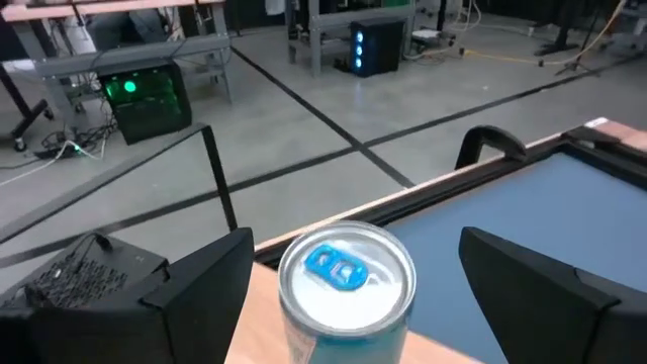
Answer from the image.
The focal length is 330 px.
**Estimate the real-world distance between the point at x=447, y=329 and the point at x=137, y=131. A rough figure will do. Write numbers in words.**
nine feet

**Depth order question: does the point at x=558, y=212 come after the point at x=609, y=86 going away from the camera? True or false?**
false

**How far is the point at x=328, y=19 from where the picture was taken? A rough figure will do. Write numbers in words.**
nine feet

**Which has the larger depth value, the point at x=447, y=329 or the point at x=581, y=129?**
the point at x=581, y=129

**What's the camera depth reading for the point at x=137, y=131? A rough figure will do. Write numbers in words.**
eight feet

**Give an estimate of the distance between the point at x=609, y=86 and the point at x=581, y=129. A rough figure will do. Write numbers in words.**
ten feet

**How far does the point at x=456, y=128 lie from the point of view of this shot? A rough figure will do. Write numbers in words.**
seven feet

